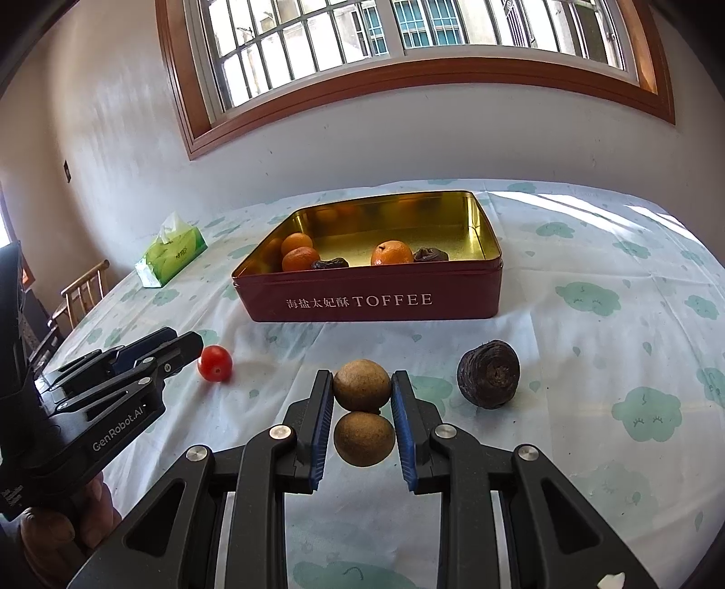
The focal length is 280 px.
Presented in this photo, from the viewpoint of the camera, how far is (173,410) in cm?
18.9

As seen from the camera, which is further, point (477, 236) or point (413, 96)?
point (413, 96)

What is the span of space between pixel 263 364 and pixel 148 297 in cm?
35.0

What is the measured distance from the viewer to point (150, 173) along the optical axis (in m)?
0.89

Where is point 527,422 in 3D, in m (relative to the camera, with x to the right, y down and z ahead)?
(0.096, 0.065, 0.130)

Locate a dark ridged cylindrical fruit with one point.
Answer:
[488,374]

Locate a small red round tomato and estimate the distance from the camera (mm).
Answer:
[215, 363], 197 mm

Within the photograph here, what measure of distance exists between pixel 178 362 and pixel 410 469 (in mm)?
146

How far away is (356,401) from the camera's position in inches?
4.33

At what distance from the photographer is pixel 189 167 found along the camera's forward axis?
81.6 centimetres

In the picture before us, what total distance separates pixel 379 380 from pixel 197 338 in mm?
130

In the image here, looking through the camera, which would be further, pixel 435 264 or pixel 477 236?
pixel 477 236

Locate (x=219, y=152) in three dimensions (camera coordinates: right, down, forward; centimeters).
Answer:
(-47.3, -52.5, 74.4)

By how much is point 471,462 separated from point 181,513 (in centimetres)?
7.5

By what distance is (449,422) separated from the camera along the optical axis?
0.480ft

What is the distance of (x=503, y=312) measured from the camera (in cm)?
20.2

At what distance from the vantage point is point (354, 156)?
64.7cm

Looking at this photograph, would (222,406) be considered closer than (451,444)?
No

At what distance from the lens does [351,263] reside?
313 mm
